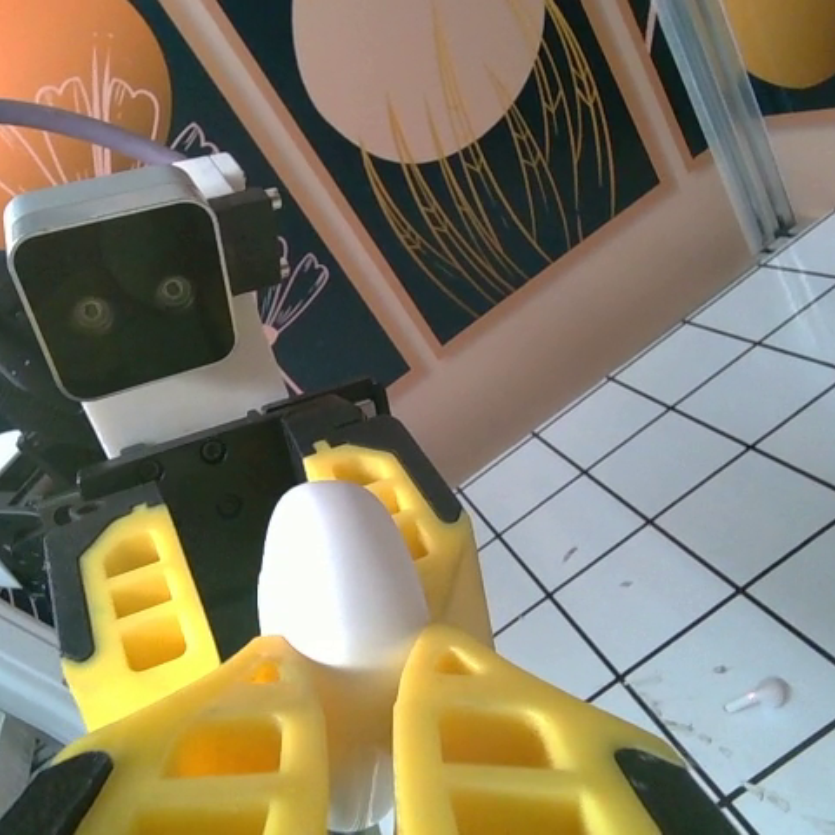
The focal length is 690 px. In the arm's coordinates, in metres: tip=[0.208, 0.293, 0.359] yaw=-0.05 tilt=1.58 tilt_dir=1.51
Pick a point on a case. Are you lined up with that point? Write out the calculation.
Case: at (336, 566)
Spot straight below the gripper: (359, 678)
Gap right in the picture ~ 0.006 m (measured parallel to the ground, though from here the point appears left of the landing spot)
Gap up in the picture ~ 0.005 m
Picture right, in the arm's axes = (cos(yaw), sin(yaw)) = (cos(-0.05), sin(-0.05)) = (0.999, -0.050)
Picture up, in the arm's axes = (-sin(yaw), cos(yaw)) = (0.050, 0.999)
Move = gap right * picture right + gap up * picture up = 0.006 * (0.999, -0.050) + 0.005 * (0.050, 0.999) = (0.006, 0.005) m
Target = tip + move = (0.208, 0.293) + (0.006, 0.005) = (0.214, 0.298) m
Length of the move = sqrt(0.006**2 + 0.005**2) = 0.008 m
Lined up (within 0.02 m)? 0.008 < 0.02, so yes
